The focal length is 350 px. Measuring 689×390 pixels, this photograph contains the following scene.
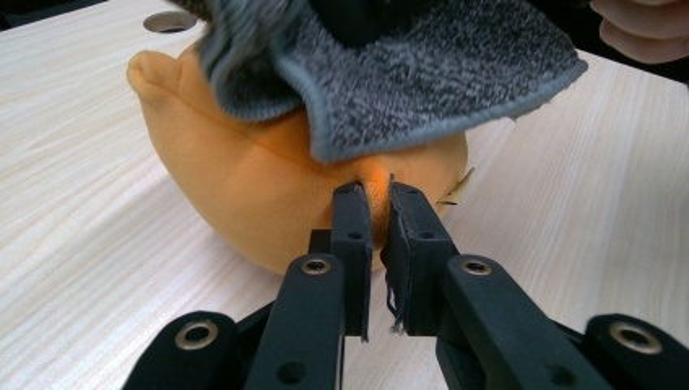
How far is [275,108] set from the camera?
122 mm

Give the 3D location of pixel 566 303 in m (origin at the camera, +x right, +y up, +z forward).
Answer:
(0.115, -0.056, 0.181)

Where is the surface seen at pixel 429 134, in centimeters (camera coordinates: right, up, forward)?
(3.1, 2.2, 12.7)

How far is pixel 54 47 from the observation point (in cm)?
30.4

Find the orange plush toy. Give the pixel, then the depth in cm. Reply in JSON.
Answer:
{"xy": [244, 195], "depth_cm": 12.2}

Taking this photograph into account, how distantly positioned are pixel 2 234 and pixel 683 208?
0.404 m

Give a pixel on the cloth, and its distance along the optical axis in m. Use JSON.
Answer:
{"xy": [423, 73], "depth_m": 0.122}

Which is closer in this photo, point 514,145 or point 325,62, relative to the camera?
point 325,62

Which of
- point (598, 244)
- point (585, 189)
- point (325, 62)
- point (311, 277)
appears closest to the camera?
point (311, 277)

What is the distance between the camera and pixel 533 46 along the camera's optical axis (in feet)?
0.405

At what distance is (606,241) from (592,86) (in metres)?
0.187

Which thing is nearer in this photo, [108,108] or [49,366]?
[49,366]

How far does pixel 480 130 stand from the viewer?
0.270 meters

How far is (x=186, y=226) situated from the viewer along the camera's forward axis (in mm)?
195

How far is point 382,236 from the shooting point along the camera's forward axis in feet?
0.343

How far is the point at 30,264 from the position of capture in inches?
6.84

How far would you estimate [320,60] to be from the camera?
0.374ft

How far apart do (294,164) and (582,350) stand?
0.302 feet

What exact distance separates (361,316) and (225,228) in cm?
7.5
